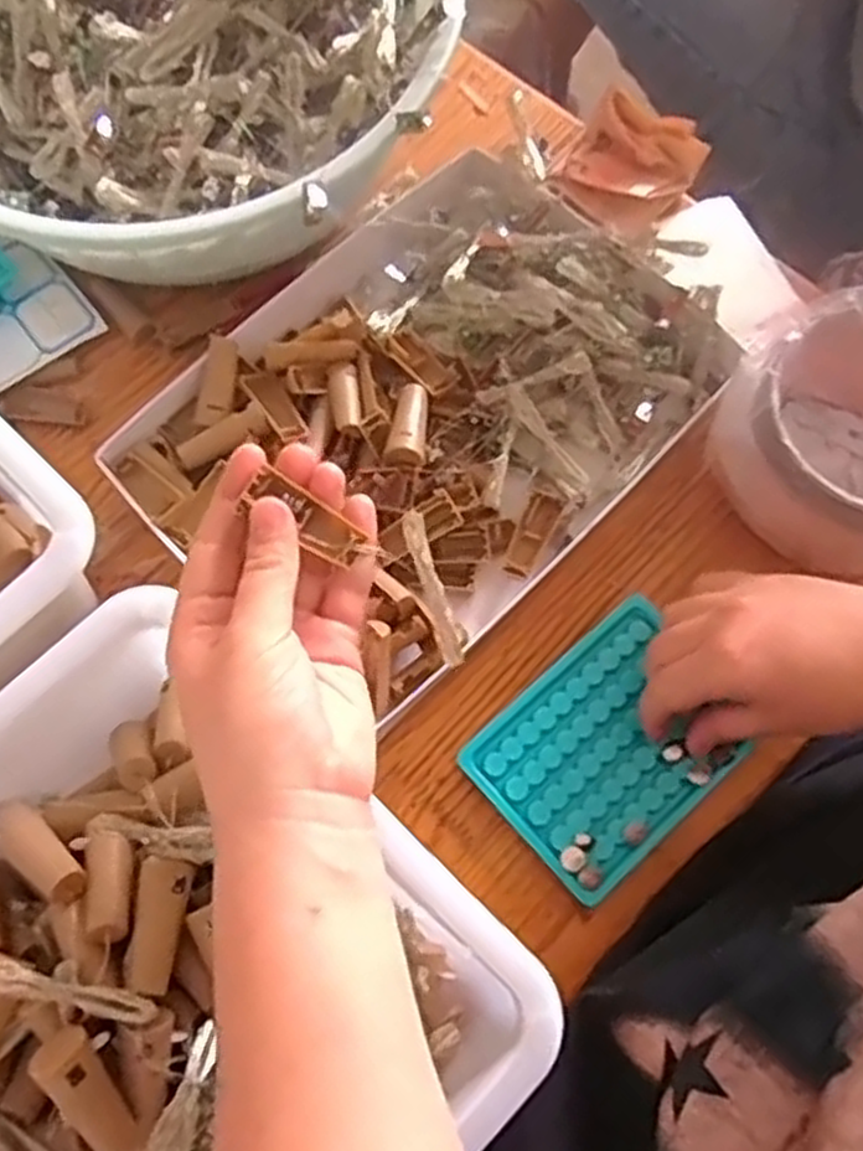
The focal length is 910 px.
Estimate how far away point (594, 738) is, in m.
0.452
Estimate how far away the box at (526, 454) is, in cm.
49.9
